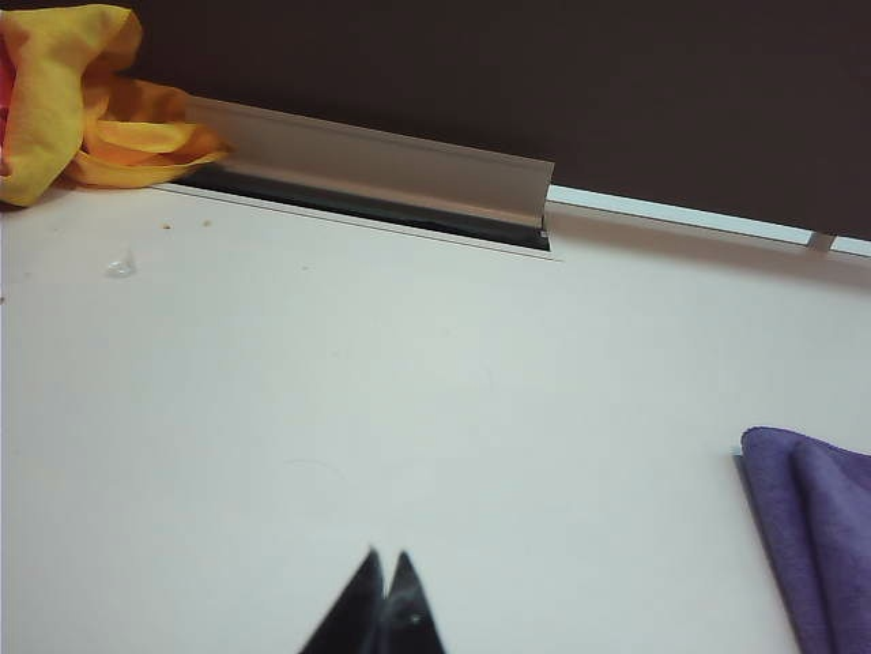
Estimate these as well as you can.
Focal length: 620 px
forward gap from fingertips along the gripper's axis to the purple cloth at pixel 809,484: 16.9 centimeters.
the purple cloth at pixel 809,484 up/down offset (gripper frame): 13.7 centimeters down.
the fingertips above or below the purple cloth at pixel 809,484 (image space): Below.
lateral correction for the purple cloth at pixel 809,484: Right.
